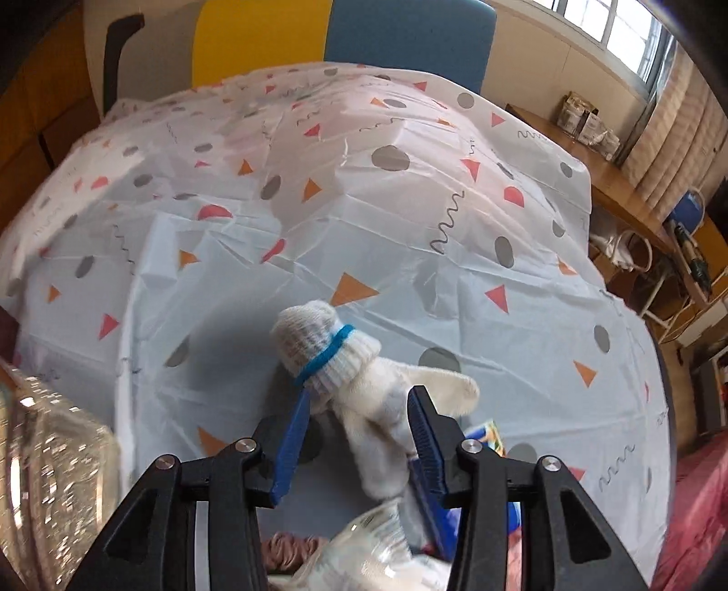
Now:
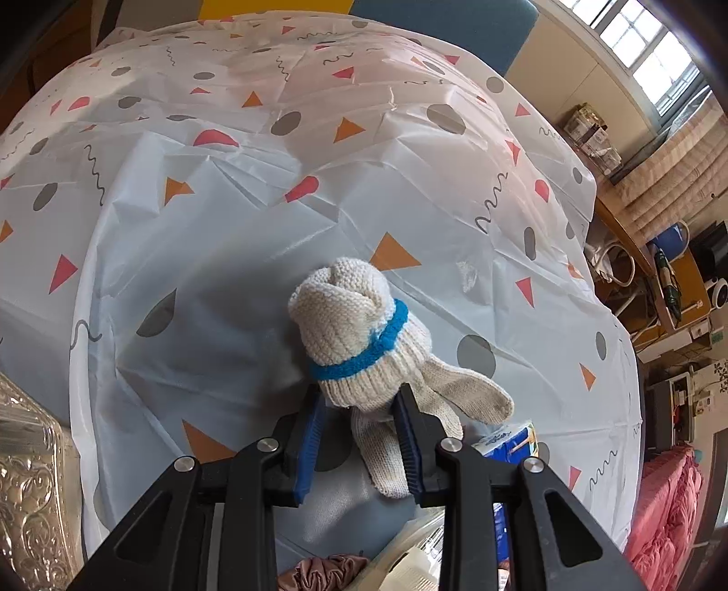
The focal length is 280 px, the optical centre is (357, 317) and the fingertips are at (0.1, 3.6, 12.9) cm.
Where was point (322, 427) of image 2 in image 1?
[304, 430]
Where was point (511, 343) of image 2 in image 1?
[480, 350]
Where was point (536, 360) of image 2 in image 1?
[512, 363]
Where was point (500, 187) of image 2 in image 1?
[456, 207]
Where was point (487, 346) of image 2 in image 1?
[451, 356]
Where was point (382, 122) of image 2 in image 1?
[333, 178]
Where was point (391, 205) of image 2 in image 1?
[343, 249]
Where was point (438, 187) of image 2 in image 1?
[388, 223]
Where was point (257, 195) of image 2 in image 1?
[247, 257]
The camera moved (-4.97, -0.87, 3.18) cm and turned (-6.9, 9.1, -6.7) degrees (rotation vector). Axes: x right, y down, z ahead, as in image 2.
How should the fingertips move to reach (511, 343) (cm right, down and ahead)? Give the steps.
Same point in image 1: (480, 350)
Lens distortion: too large to triangulate
Estimated depth ≈ 17.2 cm
Right of the camera ≈ 10.6 cm
Down from the camera ≈ 1.8 cm
From the fingertips = (right, down, depth) - fingertips = (10.6, 1.8, 17.2) - (0.1, 3.6, 12.9) = (10.5, -1.8, 4.3) cm
Between the fingers? no
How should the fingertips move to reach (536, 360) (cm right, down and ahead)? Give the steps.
Same point in image 1: (512, 363)
Lens distortion: too large to triangulate
Estimated depth ≈ 17.5 cm
Right of the camera ≈ 13.3 cm
Down from the camera ≈ 3.2 cm
From the fingertips = (right, down, depth) - fingertips = (13.3, 3.2, 17.5) - (0.1, 3.6, 12.9) = (13.2, -0.4, 4.6) cm
Between the fingers? no
